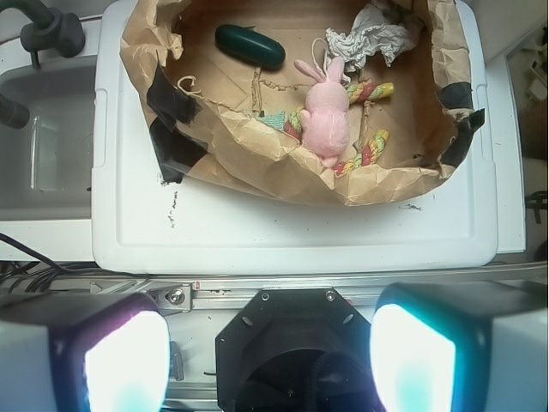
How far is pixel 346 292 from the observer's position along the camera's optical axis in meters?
0.295

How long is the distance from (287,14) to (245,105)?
11.1 centimetres

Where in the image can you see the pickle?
(250, 45)

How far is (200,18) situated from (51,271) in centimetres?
33.1

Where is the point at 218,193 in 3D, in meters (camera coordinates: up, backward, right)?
(0.017, -0.297, -0.044)

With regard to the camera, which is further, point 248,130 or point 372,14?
point 372,14

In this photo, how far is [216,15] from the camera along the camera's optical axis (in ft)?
0.962

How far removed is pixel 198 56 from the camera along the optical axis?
0.956ft

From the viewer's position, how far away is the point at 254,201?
29.6 centimetres

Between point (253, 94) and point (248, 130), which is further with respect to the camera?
point (253, 94)

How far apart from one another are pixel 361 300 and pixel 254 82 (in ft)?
0.833

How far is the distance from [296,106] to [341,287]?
0.193 meters

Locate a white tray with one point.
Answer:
(283, 233)

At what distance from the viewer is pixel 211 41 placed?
293 mm

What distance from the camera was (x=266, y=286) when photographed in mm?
297

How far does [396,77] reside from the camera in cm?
28.0

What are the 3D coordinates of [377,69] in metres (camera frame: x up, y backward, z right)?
(0.145, -0.284, 0.120)

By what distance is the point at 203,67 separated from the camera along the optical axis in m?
0.291
